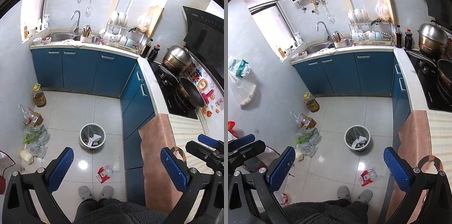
> Check whether point <83, 200> lies at a greater depth than the cardboard box at <33, 117>.
No
> Check whether point <160, 74> lies at a greater depth than the grey trash bin at <92, 136>.
No
> Check whether point <144, 165> lies at a greater depth than point <84, 120>.
No
> Depth of point <132, 86> from the viewer? Measure in metres. A rough figure will do.
1.14 metres
> Let me check the distance from the cardboard box at <33, 117> to the oil bottle at <39, 96>. Measure in metres. A rough figure will do.
0.29 metres
> depth of the oil bottle at <39, 96>
Measure in metres. A rough figure will do.
1.12 metres
